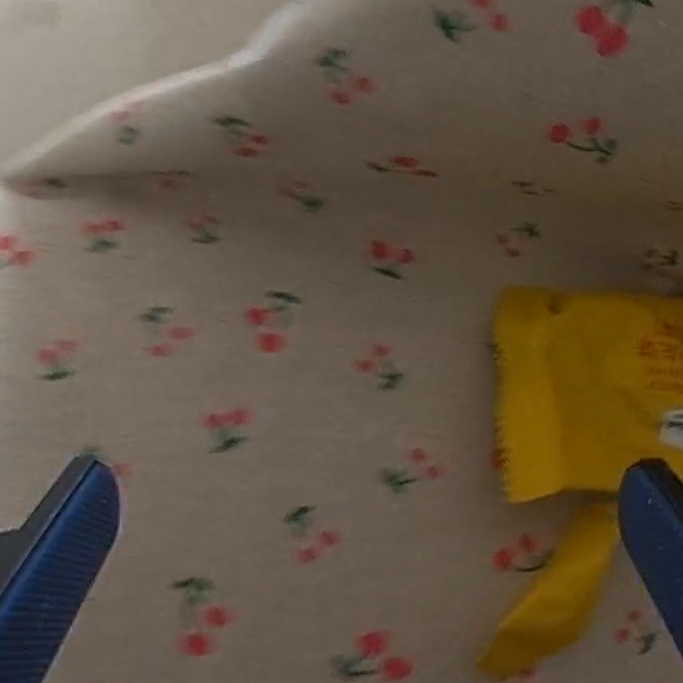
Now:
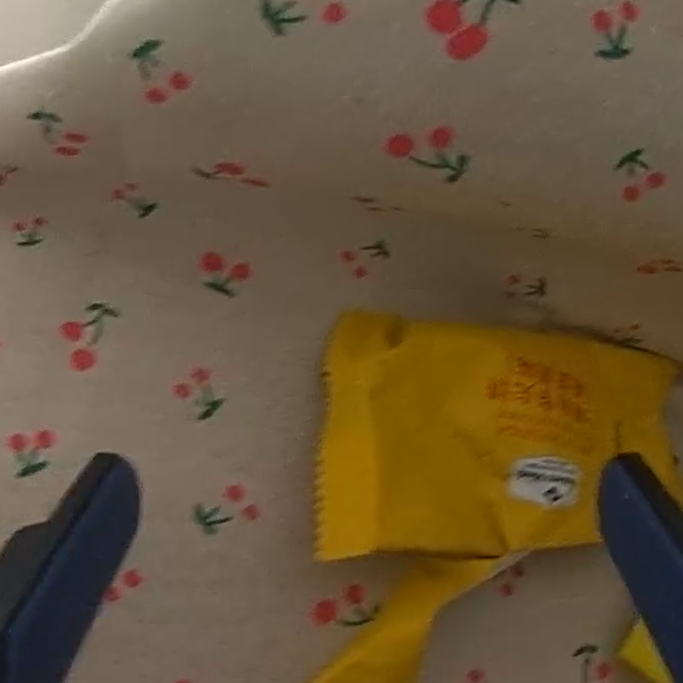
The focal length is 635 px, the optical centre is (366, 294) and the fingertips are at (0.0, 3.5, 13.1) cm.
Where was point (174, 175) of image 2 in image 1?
[346, 171]
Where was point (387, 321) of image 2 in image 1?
[545, 293]
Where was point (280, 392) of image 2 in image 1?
[452, 362]
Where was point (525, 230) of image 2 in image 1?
[662, 204]
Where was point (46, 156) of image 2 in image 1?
[223, 159]
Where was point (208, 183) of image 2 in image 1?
[378, 177]
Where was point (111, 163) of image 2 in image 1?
[284, 163]
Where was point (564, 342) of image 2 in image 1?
out of view
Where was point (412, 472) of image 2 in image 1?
[583, 423]
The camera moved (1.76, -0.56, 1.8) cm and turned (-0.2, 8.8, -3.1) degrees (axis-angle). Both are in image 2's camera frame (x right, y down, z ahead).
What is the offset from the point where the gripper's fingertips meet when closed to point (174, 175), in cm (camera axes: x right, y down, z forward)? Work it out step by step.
Match in image 1: (346, 171)
Lens distortion: too large to triangulate
Depth by eye ≈ 14.5 cm
Right of the camera ≈ -4.6 cm
Down from the camera ≈ -2.8 cm
Offset = (right, down, depth) - fingertips = (-4.6, -2.8, 14.5) - (0.0, 3.5, 13.1) = (-4.6, -6.3, 1.4) cm
Between the fingers? no
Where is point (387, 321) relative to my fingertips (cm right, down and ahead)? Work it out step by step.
Match in image 1: (545, 293)
Lens distortion: too large to triangulate
Depth by eye ≈ 16.5 cm
Right of the camera = (x - centre x) * depth / focal length = (387 - 366) * 16.5 / 635 = 0.5 cm
Down from the camera = (y - centre y) * depth / focal length = (321 - 294) * 16.5 / 635 = 0.7 cm
Offset = (right, down, depth) - fingertips = (0.5, 0.7, 16.5) - (0.0, 3.5, 13.1) = (0.5, -2.8, 3.4) cm
Between the fingers? no
